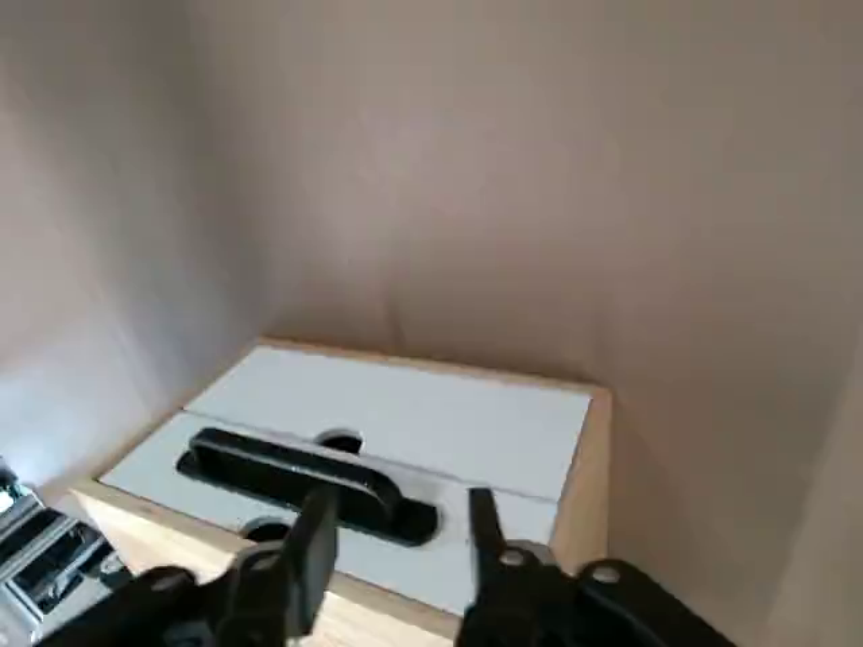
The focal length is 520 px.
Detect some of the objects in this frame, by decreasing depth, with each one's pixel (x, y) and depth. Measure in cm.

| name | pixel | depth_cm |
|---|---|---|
| wooden box | [437, 430] | 38.1 |
| black handle | [269, 472] | 35.5 |

